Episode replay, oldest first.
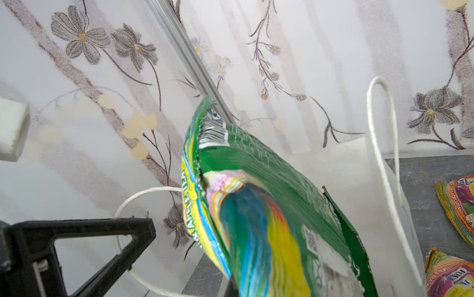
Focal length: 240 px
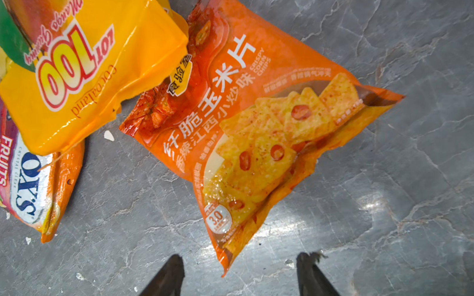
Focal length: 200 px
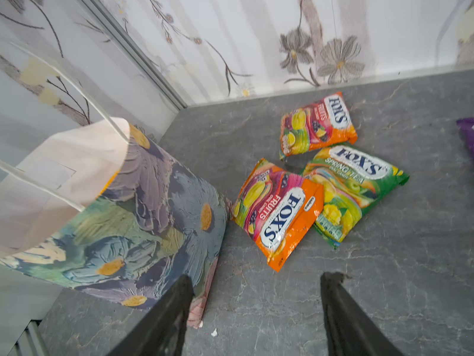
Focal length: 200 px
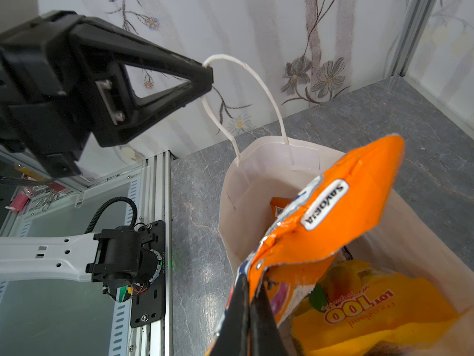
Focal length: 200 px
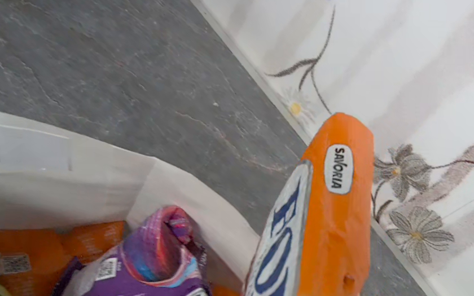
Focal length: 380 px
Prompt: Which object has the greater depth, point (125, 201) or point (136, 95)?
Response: point (136, 95)

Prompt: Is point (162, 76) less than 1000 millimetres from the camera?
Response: Yes.

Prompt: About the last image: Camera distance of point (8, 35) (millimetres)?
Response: 523

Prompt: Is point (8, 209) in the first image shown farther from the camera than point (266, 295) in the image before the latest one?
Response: Yes.

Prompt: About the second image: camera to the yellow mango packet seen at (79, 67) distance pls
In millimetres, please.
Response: 124

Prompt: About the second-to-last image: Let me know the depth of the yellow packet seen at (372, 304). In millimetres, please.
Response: 183

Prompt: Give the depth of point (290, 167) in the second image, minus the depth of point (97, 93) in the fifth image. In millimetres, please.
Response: -414

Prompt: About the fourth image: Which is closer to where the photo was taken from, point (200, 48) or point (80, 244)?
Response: point (80, 244)

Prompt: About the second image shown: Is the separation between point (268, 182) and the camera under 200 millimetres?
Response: Yes.

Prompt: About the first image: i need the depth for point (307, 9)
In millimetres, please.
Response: 470

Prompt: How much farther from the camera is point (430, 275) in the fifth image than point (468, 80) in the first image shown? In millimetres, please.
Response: 137

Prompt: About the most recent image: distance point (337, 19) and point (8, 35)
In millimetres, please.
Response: 409

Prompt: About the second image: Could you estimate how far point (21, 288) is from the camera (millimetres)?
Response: 250

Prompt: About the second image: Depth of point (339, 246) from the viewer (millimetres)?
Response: 144

